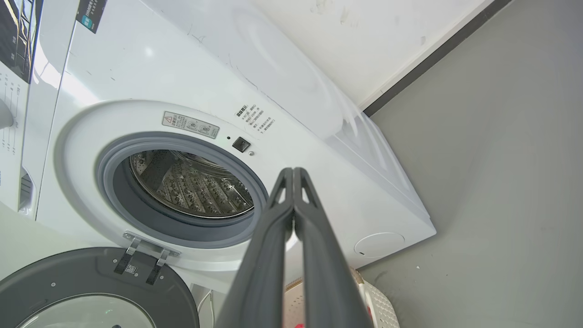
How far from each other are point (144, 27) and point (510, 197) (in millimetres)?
690

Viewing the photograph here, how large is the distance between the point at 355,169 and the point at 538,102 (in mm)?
502

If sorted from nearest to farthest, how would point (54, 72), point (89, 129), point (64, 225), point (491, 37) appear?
point (54, 72) → point (89, 129) → point (64, 225) → point (491, 37)

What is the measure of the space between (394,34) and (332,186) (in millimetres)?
678

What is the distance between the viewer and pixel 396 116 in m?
0.86

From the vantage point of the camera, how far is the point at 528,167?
0.45 metres

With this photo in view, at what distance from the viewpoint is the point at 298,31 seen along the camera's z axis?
78.8 cm

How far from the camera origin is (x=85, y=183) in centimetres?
43.4

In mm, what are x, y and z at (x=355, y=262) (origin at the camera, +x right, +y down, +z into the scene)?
(169, 261, 574)

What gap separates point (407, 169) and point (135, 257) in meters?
0.78

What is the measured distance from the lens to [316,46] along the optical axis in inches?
32.10

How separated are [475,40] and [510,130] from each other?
41.7 cm

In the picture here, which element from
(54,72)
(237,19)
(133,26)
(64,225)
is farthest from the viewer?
(64,225)

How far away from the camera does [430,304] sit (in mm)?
458

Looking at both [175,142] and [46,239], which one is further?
[46,239]

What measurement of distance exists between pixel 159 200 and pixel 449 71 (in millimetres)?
1002

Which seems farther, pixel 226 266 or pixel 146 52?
pixel 226 266

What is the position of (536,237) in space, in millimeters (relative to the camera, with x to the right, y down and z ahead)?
(450, 139, 382)

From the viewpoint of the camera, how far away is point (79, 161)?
0.40 m

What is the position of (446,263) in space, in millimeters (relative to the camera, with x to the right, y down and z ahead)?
(342, 222, 477)

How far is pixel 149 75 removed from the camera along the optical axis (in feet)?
0.91

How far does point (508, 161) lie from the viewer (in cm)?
48.1

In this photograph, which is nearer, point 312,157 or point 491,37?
point 312,157
